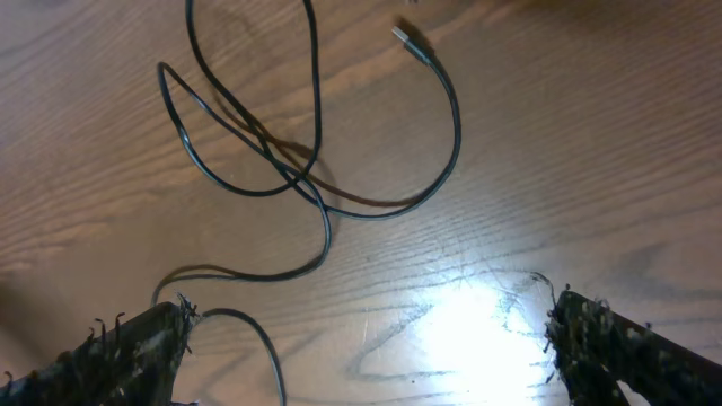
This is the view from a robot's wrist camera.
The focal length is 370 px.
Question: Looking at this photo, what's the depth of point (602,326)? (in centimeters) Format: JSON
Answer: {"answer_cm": 7.8}

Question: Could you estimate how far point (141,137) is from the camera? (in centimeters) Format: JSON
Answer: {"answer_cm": 36.6}

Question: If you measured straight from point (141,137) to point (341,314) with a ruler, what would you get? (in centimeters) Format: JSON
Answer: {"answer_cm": 26.5}

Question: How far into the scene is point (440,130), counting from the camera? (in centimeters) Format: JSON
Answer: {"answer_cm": 27.0}

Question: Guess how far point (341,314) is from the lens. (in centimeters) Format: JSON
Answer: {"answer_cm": 32.6}

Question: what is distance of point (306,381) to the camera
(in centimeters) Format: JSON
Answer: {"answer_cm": 35.3}

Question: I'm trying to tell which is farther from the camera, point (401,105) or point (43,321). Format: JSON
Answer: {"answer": "point (43,321)"}

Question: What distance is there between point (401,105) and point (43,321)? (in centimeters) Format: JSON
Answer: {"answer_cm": 54.4}

